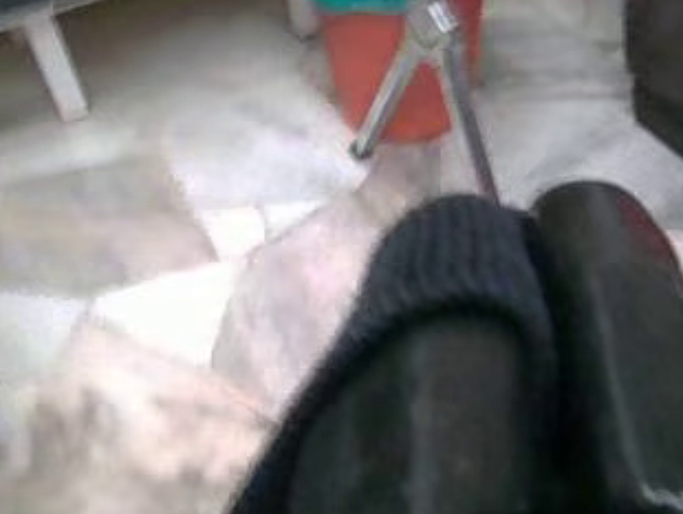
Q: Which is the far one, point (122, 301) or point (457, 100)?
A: point (122, 301)
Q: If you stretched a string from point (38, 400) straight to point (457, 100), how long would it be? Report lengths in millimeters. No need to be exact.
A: 547
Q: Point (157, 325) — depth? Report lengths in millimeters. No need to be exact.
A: 1049
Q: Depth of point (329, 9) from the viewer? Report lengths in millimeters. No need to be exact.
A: 1092
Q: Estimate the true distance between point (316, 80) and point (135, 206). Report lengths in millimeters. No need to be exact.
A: 346
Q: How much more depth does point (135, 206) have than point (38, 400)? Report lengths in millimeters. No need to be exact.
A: 206
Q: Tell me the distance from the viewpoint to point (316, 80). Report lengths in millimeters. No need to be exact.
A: 1362
